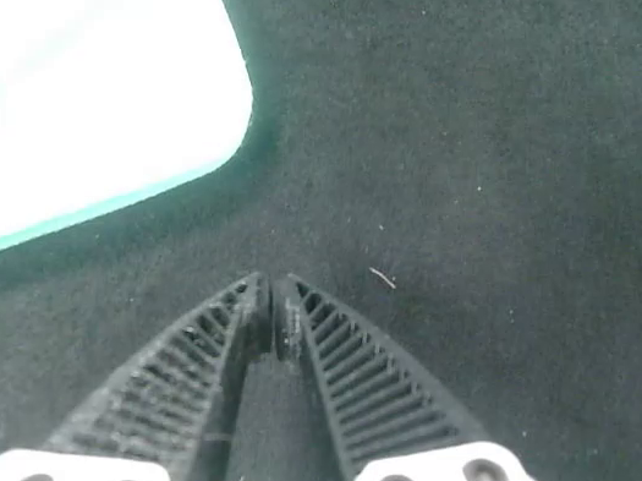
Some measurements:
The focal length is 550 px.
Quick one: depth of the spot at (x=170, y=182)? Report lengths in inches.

6.7 inches

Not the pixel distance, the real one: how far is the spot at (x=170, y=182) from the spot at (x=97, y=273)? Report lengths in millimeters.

35 millimeters

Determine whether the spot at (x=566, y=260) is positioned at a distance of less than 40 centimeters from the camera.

Yes

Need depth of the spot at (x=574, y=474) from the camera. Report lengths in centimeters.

17.0 centimeters

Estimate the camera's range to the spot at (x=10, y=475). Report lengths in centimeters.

7.2 centimeters

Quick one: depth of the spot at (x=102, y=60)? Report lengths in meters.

0.173 meters

